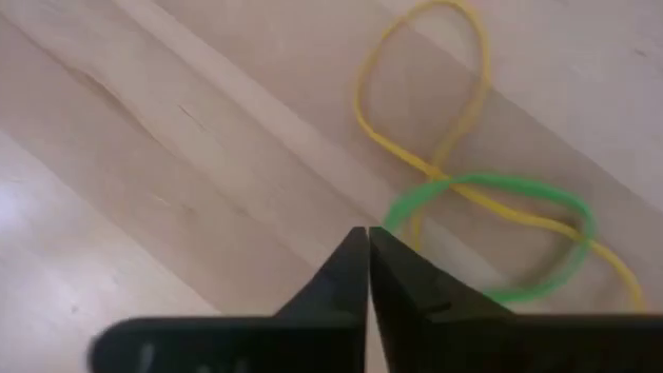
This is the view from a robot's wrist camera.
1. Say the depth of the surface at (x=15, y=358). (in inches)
7.7
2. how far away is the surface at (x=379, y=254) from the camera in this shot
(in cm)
8.6
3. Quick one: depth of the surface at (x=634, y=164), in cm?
10.2
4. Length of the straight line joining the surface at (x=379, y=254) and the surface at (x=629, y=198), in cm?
8.3
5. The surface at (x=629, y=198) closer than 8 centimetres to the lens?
No.
